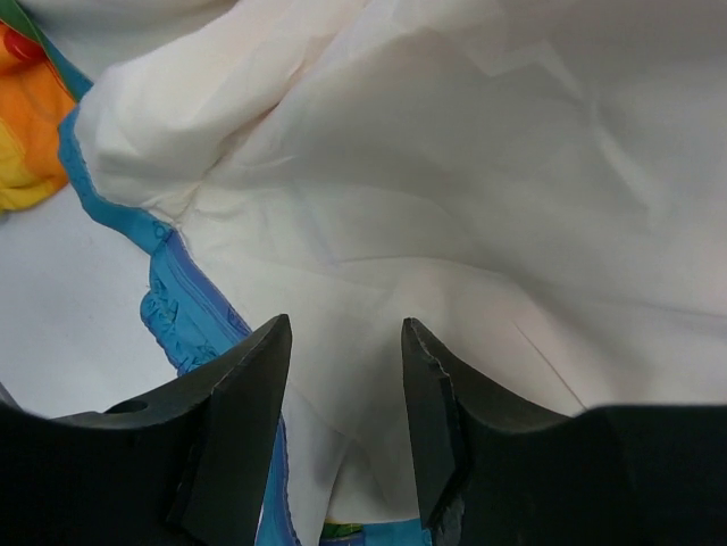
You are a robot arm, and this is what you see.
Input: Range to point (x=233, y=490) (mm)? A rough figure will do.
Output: 88 millimeters
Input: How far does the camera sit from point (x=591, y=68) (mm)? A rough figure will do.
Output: 148 millimeters
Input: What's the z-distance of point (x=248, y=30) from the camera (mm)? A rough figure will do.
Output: 183 millimeters
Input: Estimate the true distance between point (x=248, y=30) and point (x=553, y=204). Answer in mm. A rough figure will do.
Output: 141 millimeters
